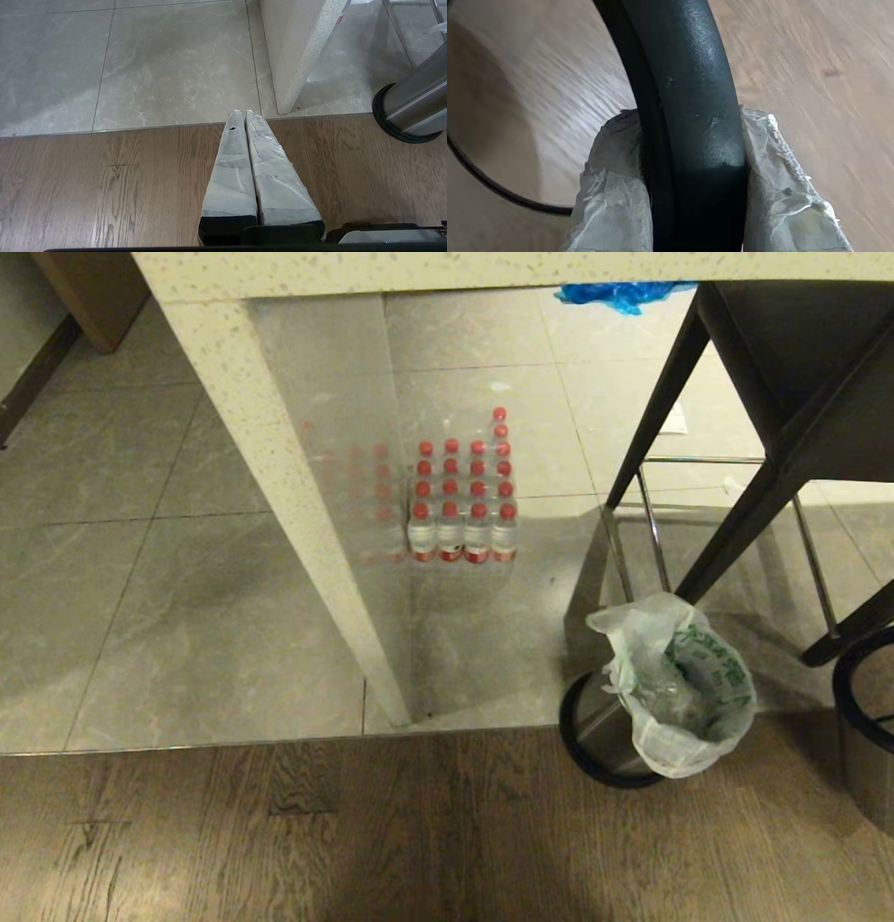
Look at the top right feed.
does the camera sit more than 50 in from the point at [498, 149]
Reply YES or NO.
NO
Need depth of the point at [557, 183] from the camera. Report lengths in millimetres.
521 mm
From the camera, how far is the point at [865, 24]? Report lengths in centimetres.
81.4 cm
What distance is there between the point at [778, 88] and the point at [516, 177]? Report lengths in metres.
0.396 m
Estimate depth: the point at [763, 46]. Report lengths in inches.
27.2 in
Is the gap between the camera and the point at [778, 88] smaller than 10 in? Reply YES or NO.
NO
